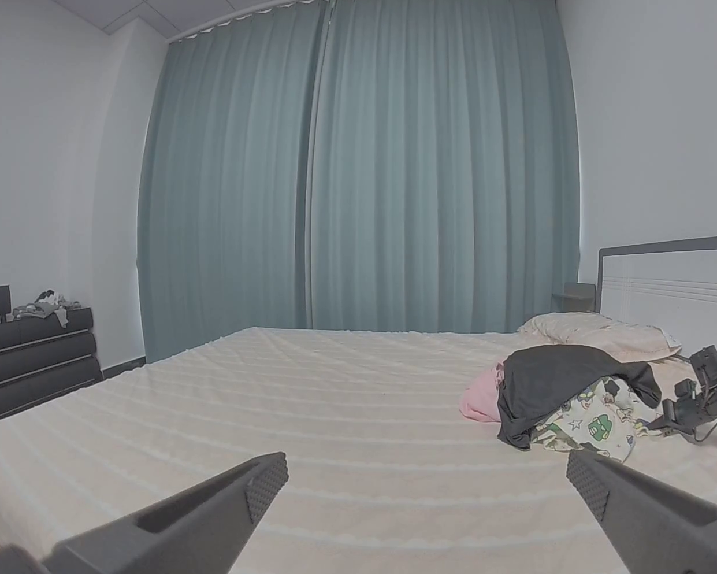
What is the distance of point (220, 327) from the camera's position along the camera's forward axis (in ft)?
6.795

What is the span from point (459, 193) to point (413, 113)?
60.3 centimetres

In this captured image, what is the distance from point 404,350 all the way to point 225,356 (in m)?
0.700

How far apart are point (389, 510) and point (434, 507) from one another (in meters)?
0.061

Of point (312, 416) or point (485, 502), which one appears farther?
point (312, 416)

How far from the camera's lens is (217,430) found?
22.32 inches

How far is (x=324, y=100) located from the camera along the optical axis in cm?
186.6

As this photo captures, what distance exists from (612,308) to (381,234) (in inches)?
53.19

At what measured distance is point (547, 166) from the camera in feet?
5.229

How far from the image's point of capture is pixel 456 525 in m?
0.291

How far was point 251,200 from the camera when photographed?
6.521 ft

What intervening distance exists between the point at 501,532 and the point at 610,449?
0.870 feet

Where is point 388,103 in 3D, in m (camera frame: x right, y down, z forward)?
(0.149, -1.178, 1.772)

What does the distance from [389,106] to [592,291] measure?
5.515 feet

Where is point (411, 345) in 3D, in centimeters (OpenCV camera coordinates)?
(21.4, 24.4, 121.5)

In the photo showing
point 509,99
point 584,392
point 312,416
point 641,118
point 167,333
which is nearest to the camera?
point 584,392

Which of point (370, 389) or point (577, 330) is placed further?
point (577, 330)

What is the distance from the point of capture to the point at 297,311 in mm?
1939

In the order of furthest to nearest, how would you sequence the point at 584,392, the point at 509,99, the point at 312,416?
the point at 509,99
the point at 312,416
the point at 584,392

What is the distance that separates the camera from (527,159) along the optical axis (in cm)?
162.0

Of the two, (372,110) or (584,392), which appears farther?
(372,110)

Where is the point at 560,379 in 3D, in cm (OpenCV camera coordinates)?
(43.0, 19.9, 53.0)

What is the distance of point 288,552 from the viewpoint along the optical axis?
271 millimetres
